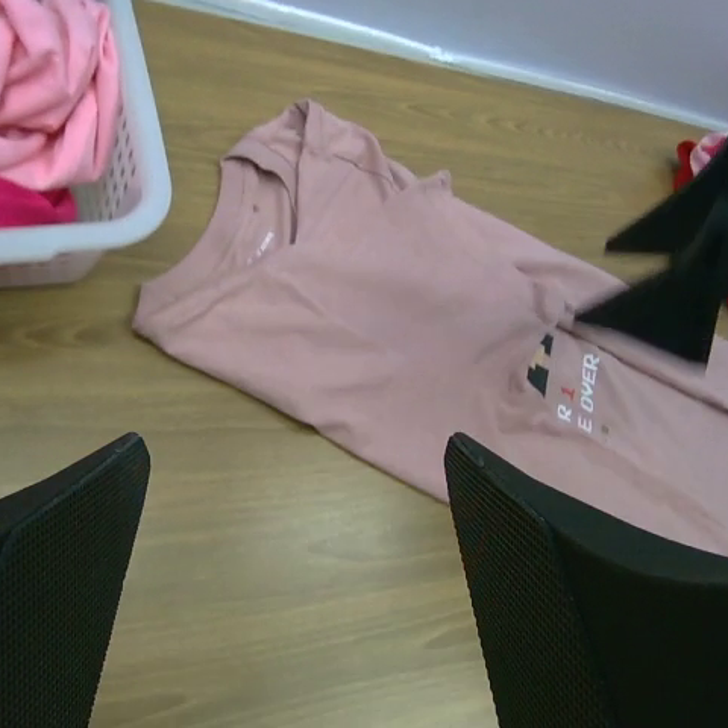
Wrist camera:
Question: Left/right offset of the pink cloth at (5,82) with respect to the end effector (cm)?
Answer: left by 14.7

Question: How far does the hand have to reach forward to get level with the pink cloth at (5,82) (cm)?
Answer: 21.2

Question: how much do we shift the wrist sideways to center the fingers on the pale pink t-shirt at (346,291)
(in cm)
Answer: right by 2.8

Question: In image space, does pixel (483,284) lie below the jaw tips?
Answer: no

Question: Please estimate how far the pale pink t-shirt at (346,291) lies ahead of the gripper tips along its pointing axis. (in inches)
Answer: 9.8

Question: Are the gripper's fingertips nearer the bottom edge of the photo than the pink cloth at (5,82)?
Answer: yes

